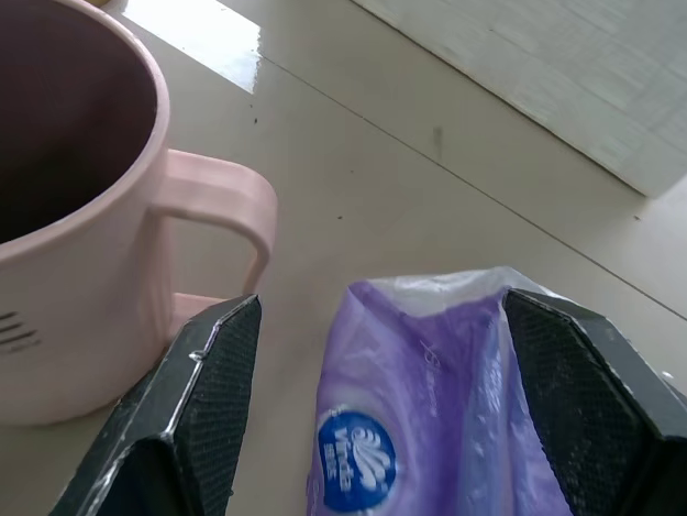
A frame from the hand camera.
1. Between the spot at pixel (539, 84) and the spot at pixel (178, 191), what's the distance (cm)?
28.6 cm.
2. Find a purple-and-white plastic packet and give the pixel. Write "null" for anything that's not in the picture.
(432, 402)
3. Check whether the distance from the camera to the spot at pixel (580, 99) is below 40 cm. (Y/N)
Y.
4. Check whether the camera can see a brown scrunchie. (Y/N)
N.
